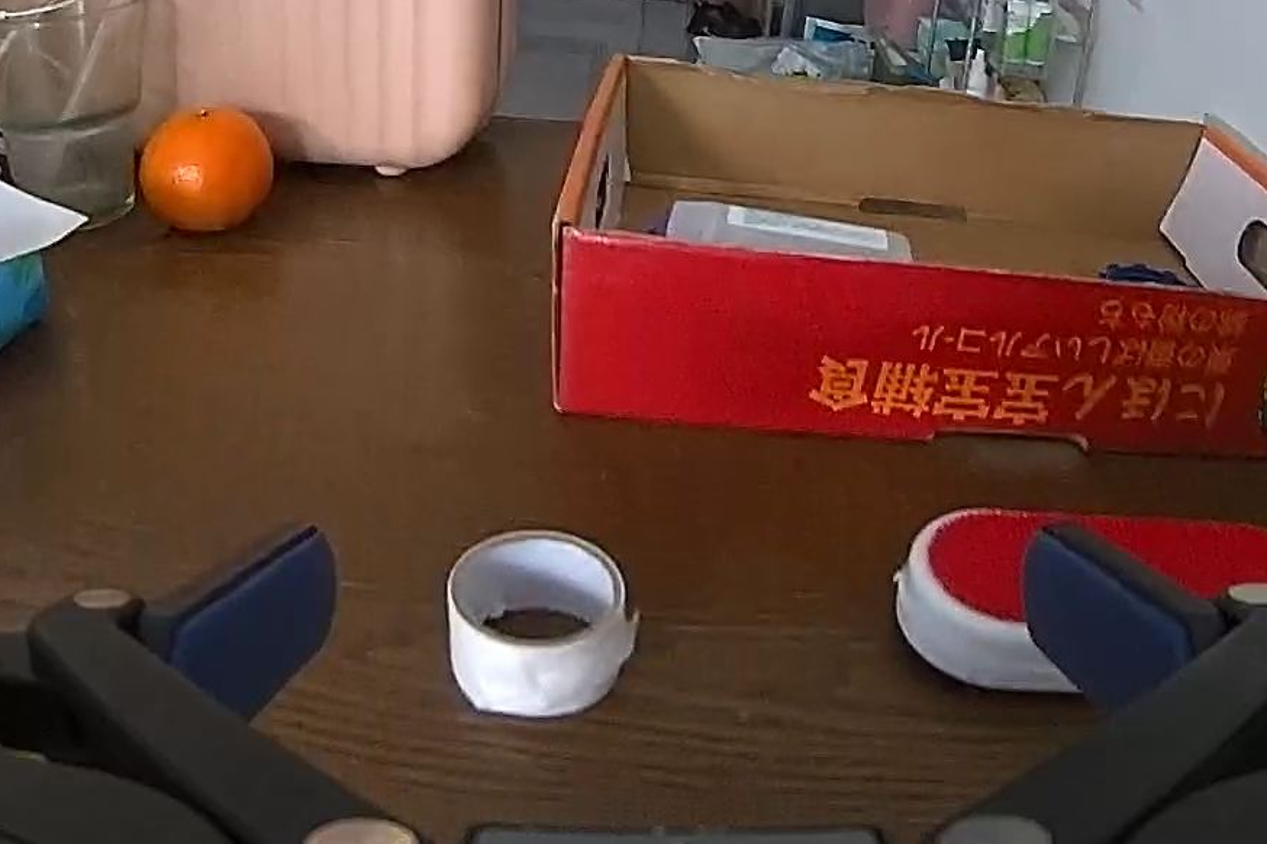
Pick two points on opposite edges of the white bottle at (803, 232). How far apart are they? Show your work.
Physical span ≈ 8.4 cm
Opposite edges: (665, 219), (908, 243)
Span in the image = sqrt((908 - 665)^2 + (243 - 219)^2) = 244 px
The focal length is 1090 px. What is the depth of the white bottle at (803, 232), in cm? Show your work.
Depth = focal length * physical span / span in the image = 1090 * 8.4 / 244 = 37.5 cm
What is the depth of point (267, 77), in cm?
51.1
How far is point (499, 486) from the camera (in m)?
0.330
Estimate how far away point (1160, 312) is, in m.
0.341
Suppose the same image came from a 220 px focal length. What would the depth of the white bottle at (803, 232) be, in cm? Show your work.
Depth = focal length * physical span / span in the image = 220 * 8.4 / 244 = 7.6 cm
